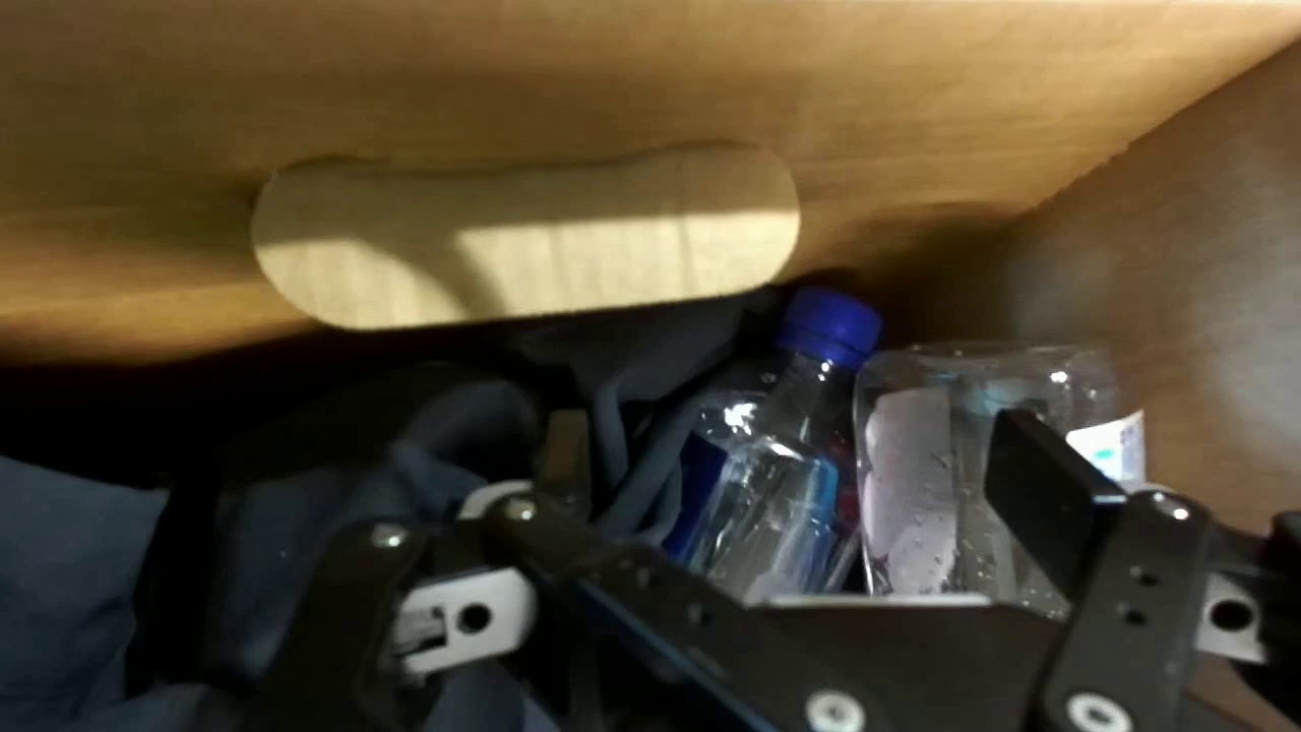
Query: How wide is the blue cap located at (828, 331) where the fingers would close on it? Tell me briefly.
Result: 29 mm
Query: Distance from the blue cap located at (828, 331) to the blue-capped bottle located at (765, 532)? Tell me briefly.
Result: Roughly 64 mm.
